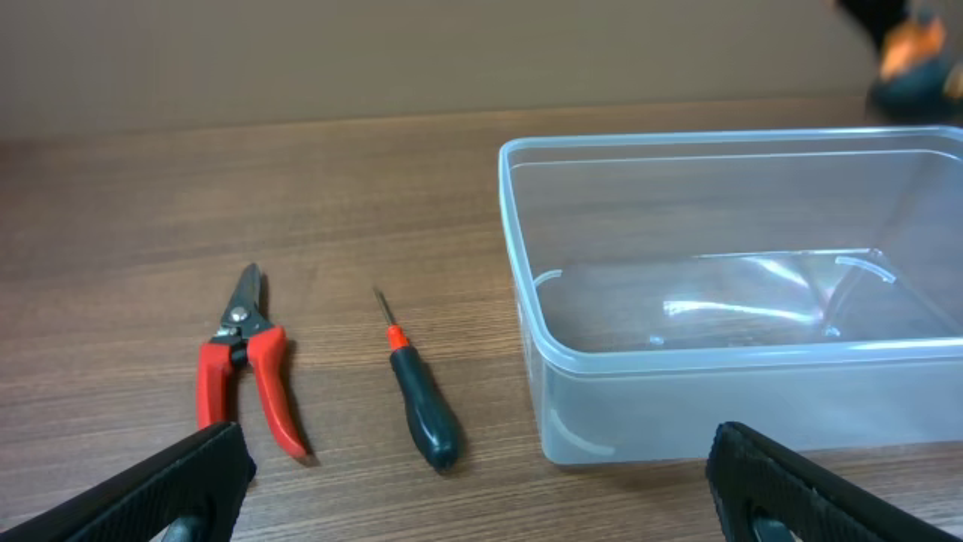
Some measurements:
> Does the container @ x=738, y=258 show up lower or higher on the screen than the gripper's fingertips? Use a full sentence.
The container @ x=738, y=258 is higher in the image.
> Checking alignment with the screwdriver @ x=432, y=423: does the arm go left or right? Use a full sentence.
Relative to the gripper, the screwdriver @ x=432, y=423 is on the left.
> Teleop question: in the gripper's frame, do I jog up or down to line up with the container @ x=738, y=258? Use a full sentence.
To aim directly at the container @ x=738, y=258, the end effector must shift, in its own frame, down.
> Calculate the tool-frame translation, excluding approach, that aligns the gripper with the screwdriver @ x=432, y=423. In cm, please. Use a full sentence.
The sideways and vertical offset from the gripper's axis to the screwdriver @ x=432, y=423 is 2.5 cm to the left and 10.6 cm down.
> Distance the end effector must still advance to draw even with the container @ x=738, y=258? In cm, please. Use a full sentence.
Ignoring sideways offset, the container @ x=738, y=258 is ahead of the fingertips along the gripper's axis by 27.3 cm.
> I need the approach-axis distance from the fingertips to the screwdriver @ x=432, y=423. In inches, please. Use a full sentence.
Along the tool axis, the screwdriver @ x=432, y=423 sits beyond the tool tip by 4.7 in.
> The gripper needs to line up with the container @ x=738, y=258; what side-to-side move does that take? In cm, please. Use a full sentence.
For the fingers to line up with the container @ x=738, y=258, the hand should shift 19.8 cm to the right.
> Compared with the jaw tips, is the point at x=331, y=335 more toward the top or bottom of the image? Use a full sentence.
The point at x=331, y=335 is nearer the top of the image than the jaw tips.
